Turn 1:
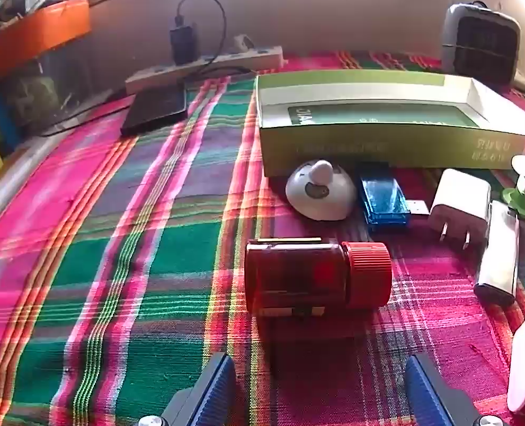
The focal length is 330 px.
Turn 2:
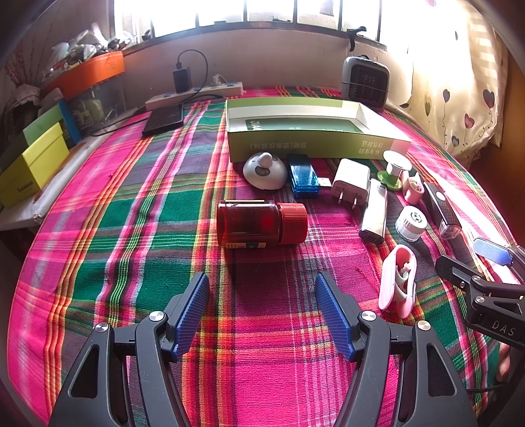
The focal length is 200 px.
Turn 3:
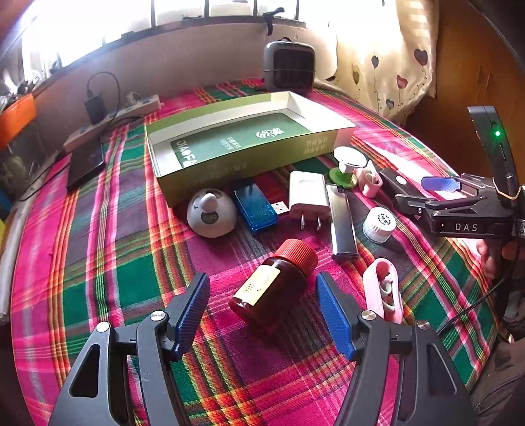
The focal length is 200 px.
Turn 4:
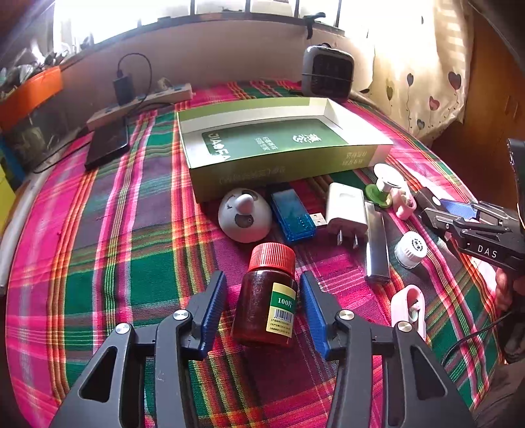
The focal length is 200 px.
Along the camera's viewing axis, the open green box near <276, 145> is 22.4 cm out.
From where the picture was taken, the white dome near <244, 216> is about 13.6 cm away.
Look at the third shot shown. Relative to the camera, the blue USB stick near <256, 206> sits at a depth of 15.6 cm.
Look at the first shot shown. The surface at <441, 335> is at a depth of 11.3 cm.
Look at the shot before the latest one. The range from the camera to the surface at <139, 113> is 32.7 cm.
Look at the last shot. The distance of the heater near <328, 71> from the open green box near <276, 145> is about 27.2 cm.
